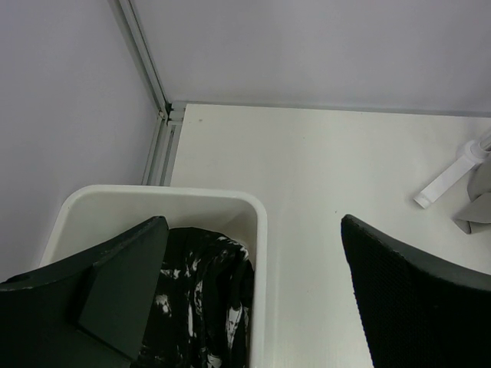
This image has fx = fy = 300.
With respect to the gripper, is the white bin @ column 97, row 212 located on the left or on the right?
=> left
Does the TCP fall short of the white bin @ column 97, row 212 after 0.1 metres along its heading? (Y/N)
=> Y
